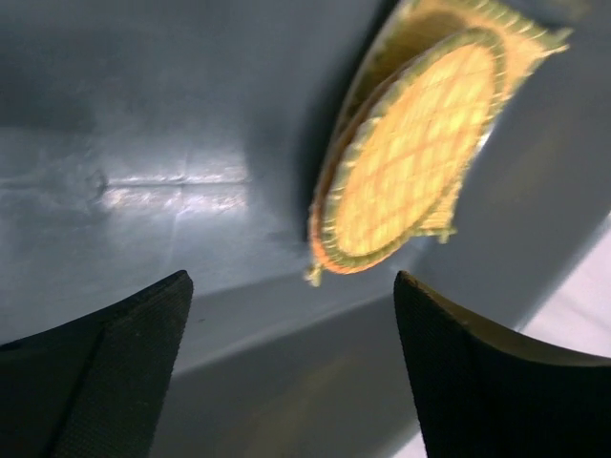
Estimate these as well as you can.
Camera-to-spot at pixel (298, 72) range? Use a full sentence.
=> The distance between the lens and the spot at pixel (298, 72) is 8.0 in.
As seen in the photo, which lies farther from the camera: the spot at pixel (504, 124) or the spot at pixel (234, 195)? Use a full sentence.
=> Of the spot at pixel (504, 124) and the spot at pixel (234, 195), the camera is farther from the spot at pixel (504, 124).
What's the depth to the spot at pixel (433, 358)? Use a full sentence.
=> Relative to the camera, the spot at pixel (433, 358) sits at a depth of 4.0 in.
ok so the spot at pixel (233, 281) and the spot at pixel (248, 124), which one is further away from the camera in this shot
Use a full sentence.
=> Comparing how far the spot at pixel (233, 281) and the spot at pixel (248, 124) are from the camera, the farther is the spot at pixel (233, 281).
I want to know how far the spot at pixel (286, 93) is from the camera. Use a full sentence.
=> The camera's distance to the spot at pixel (286, 93) comes out to 8.1 in.
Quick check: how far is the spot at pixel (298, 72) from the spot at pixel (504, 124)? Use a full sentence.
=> The real-world distance between the spot at pixel (298, 72) and the spot at pixel (504, 124) is approximately 10.3 in.
